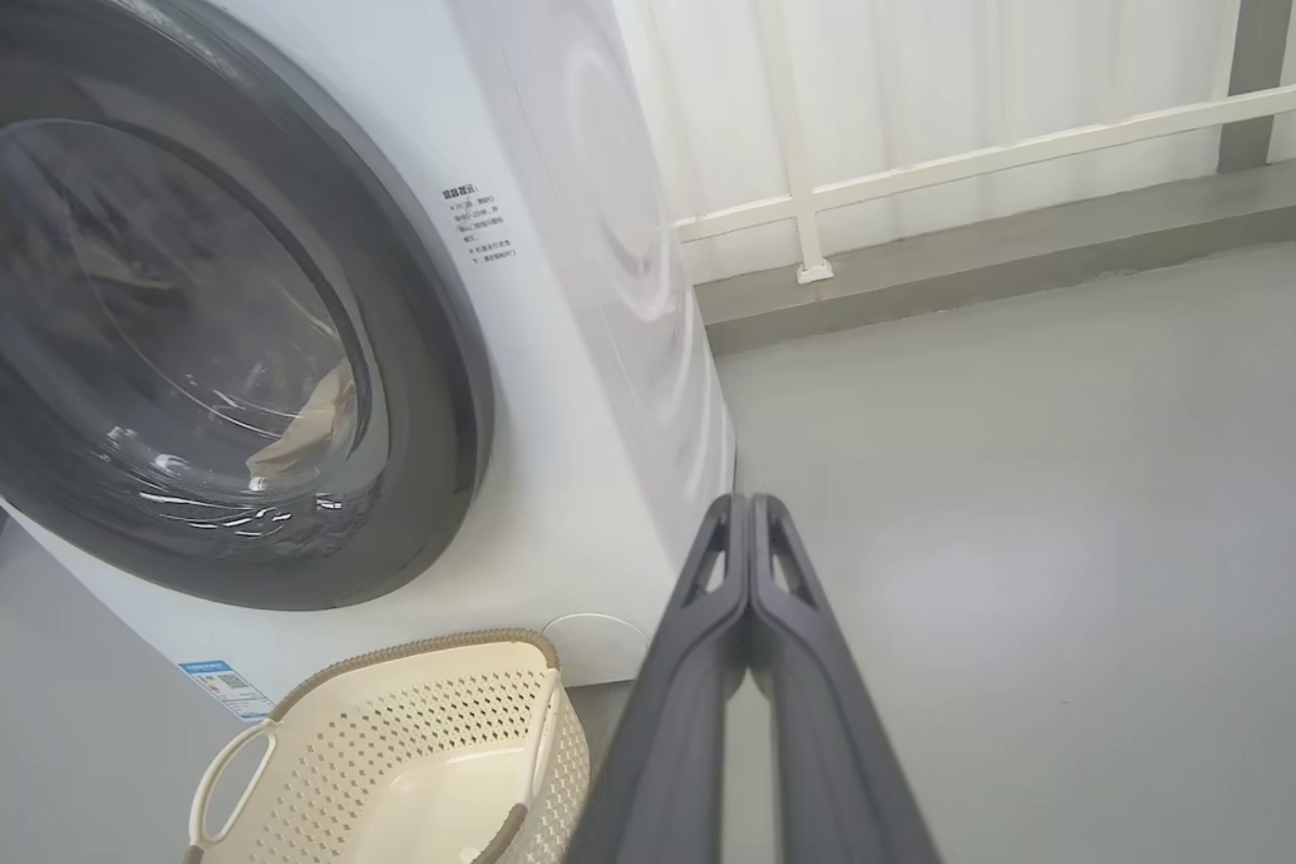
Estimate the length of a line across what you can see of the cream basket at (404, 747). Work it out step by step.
Real size ≈ 31.2 cm
Edge pixels: (226, 747), (586, 747)
Apparent size = 586 − 226 = 360 px
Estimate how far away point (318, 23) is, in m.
0.316
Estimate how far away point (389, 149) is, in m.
0.353
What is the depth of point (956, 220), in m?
1.335
